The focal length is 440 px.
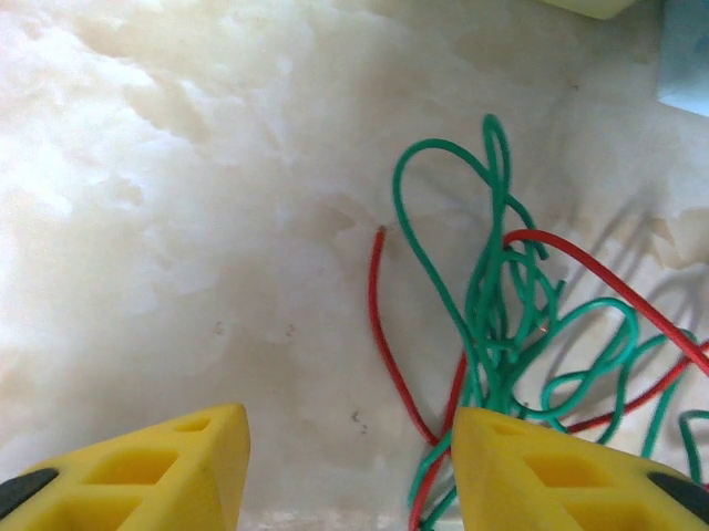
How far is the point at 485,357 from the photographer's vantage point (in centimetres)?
14.5

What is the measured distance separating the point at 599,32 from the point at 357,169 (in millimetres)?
118

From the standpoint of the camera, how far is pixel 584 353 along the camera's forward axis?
16.6 cm

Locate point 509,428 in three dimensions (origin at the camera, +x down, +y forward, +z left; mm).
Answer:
(29, 79, -30)

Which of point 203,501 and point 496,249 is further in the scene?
point 496,249

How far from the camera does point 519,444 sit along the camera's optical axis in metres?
0.073

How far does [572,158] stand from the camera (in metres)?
0.169

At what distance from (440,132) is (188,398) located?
126 mm

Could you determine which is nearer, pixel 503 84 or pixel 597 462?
pixel 597 462

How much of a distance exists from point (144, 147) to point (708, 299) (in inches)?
8.82

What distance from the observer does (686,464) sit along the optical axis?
17.2 centimetres

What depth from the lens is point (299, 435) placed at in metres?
0.144

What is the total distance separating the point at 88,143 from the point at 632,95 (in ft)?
0.670

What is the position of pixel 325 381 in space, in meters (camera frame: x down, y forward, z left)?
(0.038, 0.146, 0.007)

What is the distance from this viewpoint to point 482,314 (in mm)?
149

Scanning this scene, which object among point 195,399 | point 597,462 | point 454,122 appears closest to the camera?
point 597,462

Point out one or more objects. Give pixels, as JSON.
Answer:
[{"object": "cables", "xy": [499, 321]}]

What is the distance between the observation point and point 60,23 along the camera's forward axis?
136mm
